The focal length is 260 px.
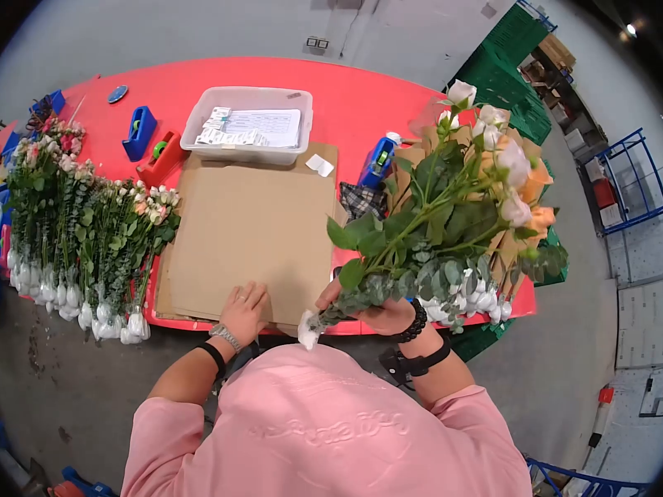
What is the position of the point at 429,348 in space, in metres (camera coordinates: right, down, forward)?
(0.159, 0.160, 0.370)

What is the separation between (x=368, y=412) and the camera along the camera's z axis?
0.252 metres

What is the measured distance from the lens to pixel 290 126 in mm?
818

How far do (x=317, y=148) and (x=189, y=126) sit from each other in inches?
17.97

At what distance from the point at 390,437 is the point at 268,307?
1.477ft

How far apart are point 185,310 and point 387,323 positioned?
579mm

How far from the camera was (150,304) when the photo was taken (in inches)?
24.87

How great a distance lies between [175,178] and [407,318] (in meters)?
0.850

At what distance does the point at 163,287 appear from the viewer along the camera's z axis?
2.100 ft

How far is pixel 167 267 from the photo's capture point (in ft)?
2.124

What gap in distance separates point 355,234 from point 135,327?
68.1cm

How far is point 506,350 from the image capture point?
170.9 centimetres

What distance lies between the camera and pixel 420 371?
1.219 ft

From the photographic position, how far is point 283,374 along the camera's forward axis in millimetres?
340

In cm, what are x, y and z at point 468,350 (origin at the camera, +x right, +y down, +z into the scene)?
(94.9, 69.3, 147.8)

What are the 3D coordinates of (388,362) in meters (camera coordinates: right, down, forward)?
(0.101, 0.201, 0.413)

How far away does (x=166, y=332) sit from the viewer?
1.228 metres

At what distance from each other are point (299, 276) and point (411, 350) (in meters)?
0.368
